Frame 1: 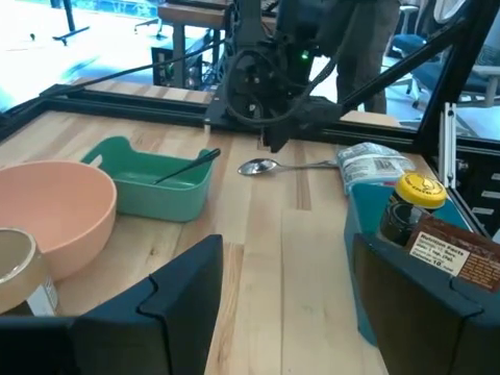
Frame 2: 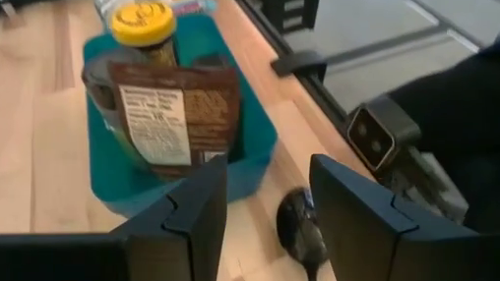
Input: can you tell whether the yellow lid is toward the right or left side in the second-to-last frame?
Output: right
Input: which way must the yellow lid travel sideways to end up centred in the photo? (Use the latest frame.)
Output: right
